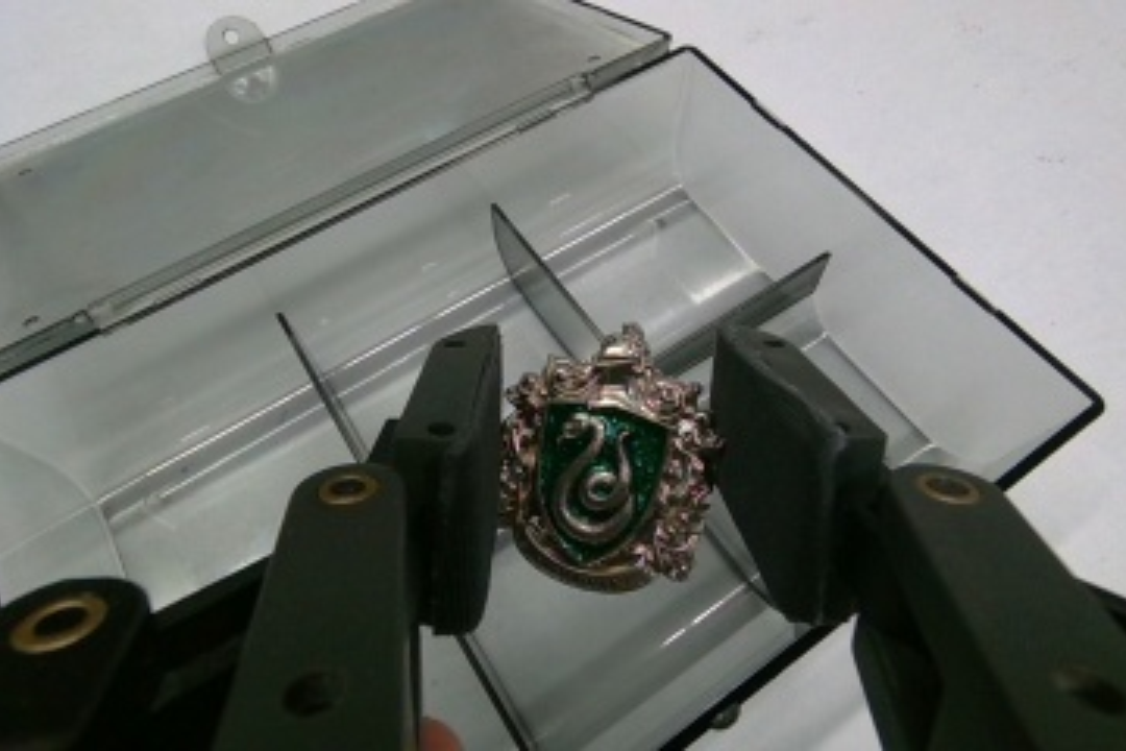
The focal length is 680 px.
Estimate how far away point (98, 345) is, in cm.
14.7
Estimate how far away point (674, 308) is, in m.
0.189
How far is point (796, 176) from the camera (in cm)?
16.2
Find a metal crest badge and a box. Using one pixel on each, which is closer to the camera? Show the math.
Metal crest badge: at (611, 445), depth ≈ 8.8 cm
Box: at (286, 183), depth ≈ 21.1 cm
Comparison: 8.8 < 21.1
Closer to the camera: metal crest badge
